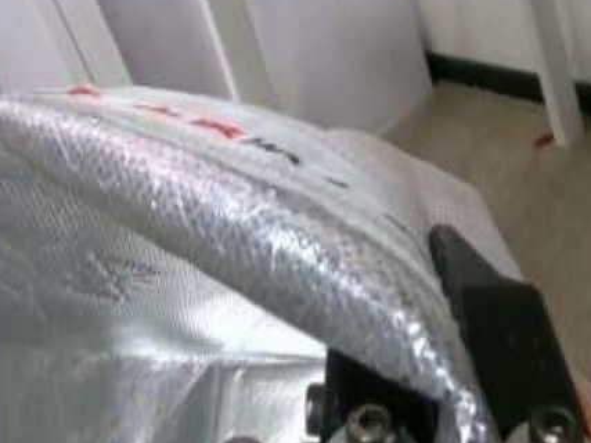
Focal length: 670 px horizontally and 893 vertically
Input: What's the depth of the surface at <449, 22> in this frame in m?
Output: 1.48
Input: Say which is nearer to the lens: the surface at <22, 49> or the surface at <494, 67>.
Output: surface at <22, 49>
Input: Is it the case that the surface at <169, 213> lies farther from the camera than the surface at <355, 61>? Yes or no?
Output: no
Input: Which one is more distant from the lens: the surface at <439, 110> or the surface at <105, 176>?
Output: surface at <439, 110>
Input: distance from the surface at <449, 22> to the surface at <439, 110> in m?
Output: 0.15
